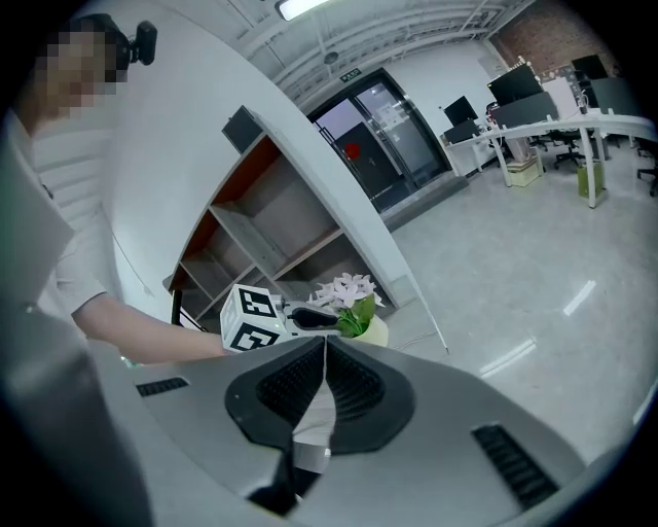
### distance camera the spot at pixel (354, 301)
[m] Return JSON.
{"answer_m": 0.32}

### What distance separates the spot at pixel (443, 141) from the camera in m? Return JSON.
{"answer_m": 2.05}

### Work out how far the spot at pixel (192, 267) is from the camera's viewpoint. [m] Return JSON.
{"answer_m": 0.50}

